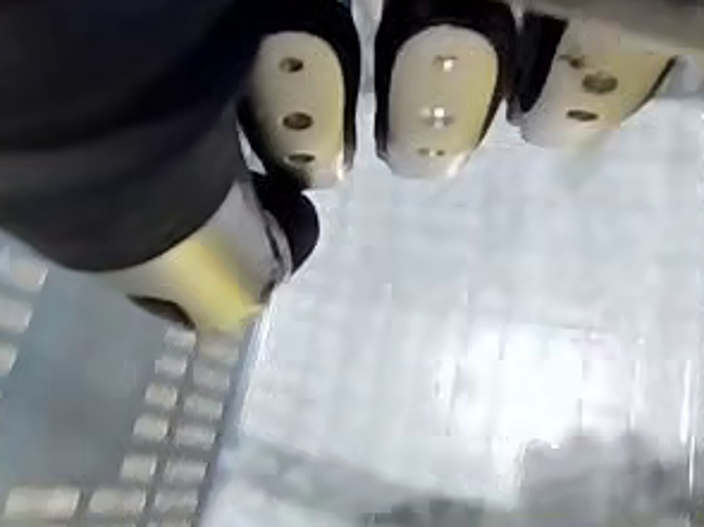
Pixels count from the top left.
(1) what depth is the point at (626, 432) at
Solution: roughly 0.324 m
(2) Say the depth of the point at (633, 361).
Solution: roughly 0.331 m
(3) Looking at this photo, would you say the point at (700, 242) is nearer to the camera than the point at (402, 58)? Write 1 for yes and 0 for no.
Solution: 0
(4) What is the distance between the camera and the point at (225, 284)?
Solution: roughly 0.099 m
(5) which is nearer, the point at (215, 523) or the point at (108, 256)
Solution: the point at (108, 256)
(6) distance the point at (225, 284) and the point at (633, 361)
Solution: roughly 0.274 m
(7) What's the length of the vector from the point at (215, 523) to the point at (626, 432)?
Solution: roughly 0.189 m
